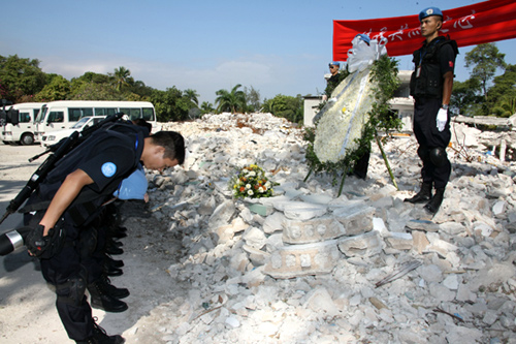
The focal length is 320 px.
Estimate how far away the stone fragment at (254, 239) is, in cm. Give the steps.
Edges: (242, 234), (266, 241)
Actual size ≈ 26.3 cm
Size in pixels = sqrt((266 - 242)^2 + (241 - 234)^2) = 25 px
Depth = focal length * actual size / size in pixels = 320 * 26.3 / 25 = 336.6 cm
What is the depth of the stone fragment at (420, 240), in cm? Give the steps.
Edges: (420, 231), (420, 253)
Actual size ≈ 21.3 cm
Size in pixels = 253 - 231 = 22 px
Depth = focal length * actual size / size in pixels = 320 * 21.3 / 22 = 309.8 cm
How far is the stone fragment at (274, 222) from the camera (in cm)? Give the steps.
Edges: (274, 212), (274, 232)
Actual size ≈ 21.0 cm
Size in pixels = 232 - 212 = 20 px
Depth = focal length * actual size / size in pixels = 320 * 21.0 / 20 = 336.0 cm
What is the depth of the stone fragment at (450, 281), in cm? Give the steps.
Edges: (442, 282), (459, 282)
Actual size ≈ 13.3 cm
Size in pixels = 459 - 442 = 17 px
Depth = focal length * actual size / size in pixels = 320 * 13.3 / 17 = 250.4 cm
